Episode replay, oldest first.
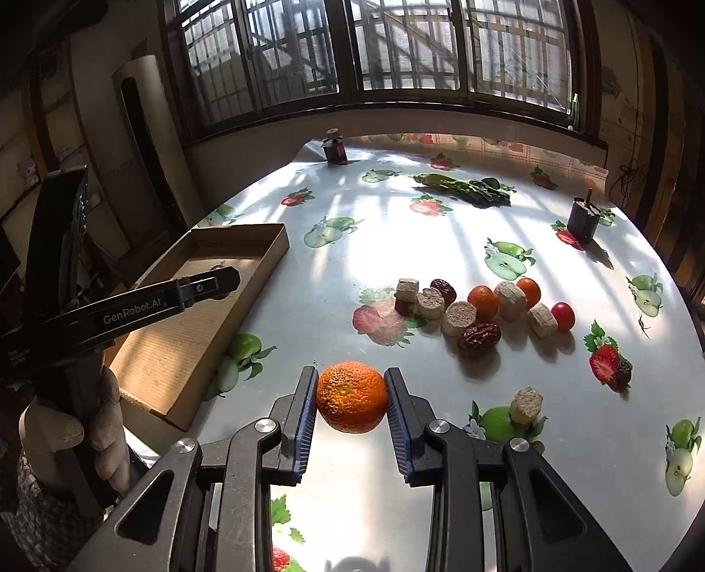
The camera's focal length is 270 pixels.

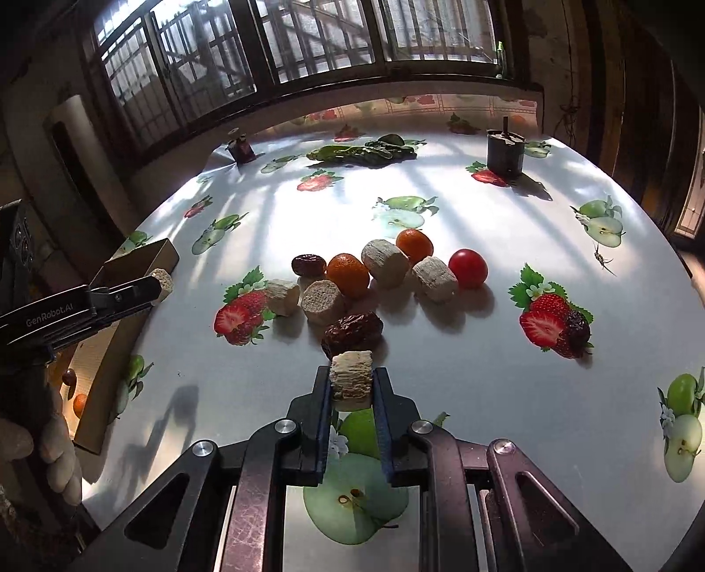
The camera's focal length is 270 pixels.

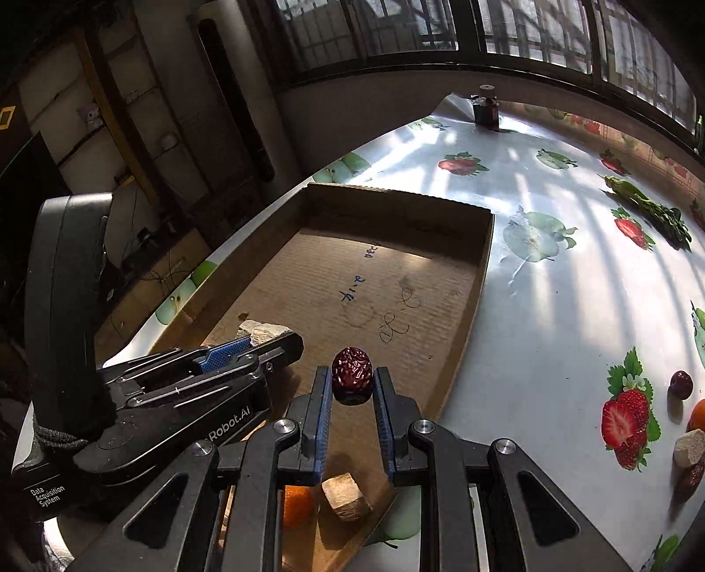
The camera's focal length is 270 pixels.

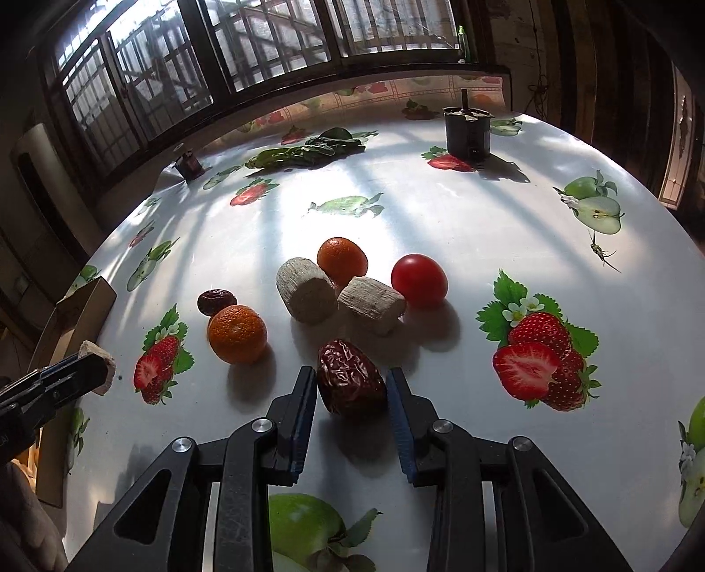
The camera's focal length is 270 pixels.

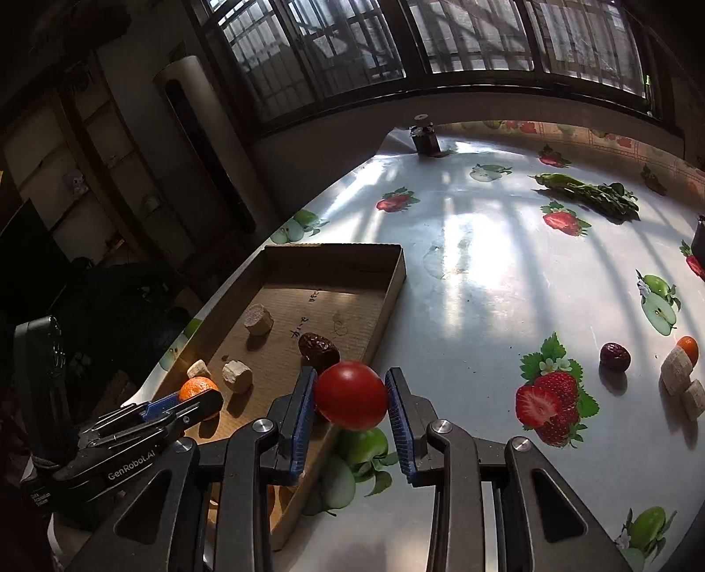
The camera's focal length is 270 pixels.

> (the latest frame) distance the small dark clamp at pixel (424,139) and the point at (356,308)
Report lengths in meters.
0.484
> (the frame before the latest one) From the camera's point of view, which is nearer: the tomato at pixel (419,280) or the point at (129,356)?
tomato at pixel (419,280)
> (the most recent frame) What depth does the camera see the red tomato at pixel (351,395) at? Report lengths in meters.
0.108
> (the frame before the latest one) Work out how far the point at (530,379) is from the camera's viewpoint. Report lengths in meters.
0.111
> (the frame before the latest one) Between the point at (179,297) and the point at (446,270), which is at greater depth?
point at (179,297)
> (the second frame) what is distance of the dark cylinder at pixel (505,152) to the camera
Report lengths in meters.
0.291
